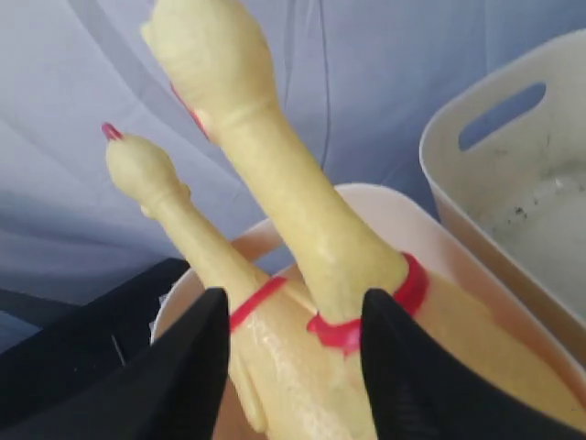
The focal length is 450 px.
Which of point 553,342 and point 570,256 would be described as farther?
point 570,256

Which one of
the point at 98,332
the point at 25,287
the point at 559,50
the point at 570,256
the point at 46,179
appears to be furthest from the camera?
the point at 98,332

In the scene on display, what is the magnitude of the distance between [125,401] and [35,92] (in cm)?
35.4

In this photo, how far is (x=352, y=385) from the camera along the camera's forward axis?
164mm

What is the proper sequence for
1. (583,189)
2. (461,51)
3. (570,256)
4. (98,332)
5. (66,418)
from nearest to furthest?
(66,418)
(570,256)
(583,189)
(461,51)
(98,332)

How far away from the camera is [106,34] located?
0.339 meters

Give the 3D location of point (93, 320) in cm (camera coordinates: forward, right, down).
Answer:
(73.7, -32.0, 19.6)

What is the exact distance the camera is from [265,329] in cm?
24.1

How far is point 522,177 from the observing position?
0.382 metres

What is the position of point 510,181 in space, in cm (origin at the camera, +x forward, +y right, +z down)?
(37.9, 18.2, -1.5)

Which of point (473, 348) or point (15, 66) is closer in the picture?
point (473, 348)

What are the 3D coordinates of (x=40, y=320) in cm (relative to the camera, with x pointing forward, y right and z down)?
(75.8, -41.7, 20.1)

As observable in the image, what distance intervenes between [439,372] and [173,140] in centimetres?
38.1

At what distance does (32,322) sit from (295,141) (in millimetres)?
752

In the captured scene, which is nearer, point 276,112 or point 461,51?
point 276,112

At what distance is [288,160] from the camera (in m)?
0.169

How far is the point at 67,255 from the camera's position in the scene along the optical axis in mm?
635

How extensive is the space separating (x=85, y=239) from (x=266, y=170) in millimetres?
497

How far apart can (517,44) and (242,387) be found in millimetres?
437

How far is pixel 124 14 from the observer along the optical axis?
333mm

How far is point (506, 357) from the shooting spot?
0.173 meters

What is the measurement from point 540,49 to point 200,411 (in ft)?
1.062

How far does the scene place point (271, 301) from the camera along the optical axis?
0.248 meters
